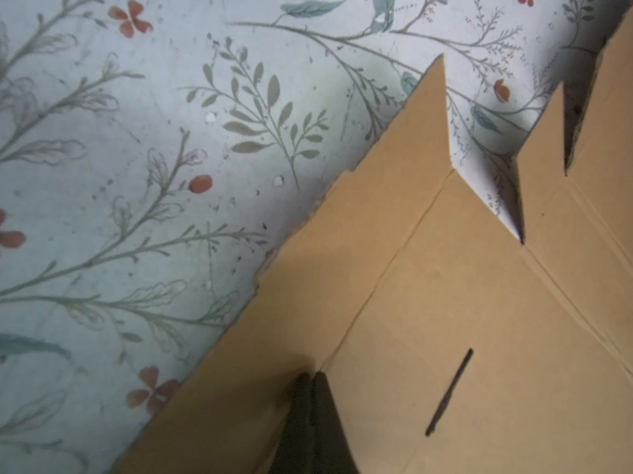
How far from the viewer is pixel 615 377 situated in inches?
6.00

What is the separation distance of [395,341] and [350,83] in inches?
4.05

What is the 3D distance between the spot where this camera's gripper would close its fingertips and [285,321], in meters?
0.024

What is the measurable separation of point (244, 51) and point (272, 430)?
0.424 feet

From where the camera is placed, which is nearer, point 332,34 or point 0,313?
point 0,313

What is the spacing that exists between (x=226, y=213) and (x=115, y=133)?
4.2 cm

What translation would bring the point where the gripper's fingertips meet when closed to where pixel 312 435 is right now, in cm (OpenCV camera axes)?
(0.2, -0.4, -2.7)

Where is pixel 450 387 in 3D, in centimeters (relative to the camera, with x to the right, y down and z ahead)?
(5.9, 6.2, 11.8)

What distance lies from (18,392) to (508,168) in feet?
0.679

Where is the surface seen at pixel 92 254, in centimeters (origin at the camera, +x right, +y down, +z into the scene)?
(-7.0, 0.5, 8.1)

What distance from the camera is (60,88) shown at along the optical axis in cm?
8.1

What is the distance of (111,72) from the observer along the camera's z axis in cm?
8.6

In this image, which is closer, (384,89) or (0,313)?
(0,313)

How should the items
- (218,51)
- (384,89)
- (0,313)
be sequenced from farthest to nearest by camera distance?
(384,89)
(218,51)
(0,313)

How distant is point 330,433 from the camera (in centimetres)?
6.7

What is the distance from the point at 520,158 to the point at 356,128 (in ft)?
0.255

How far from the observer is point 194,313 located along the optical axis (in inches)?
3.51

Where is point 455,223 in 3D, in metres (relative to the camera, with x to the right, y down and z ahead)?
(0.064, -0.006, 0.124)

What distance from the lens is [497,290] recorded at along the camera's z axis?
5.12 inches

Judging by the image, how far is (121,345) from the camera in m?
0.082

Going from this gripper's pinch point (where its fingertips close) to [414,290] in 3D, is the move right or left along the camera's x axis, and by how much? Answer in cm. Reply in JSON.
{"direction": "right", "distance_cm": 4.5}

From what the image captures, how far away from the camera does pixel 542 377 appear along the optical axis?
13.5cm

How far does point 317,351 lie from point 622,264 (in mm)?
192

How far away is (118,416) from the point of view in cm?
8.1

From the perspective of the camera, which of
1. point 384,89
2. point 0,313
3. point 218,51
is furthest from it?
point 384,89

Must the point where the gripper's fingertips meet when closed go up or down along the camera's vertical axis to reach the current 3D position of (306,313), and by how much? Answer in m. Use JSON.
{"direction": "up", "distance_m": 0.024}

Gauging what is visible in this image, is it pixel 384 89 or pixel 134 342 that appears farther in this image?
pixel 384 89
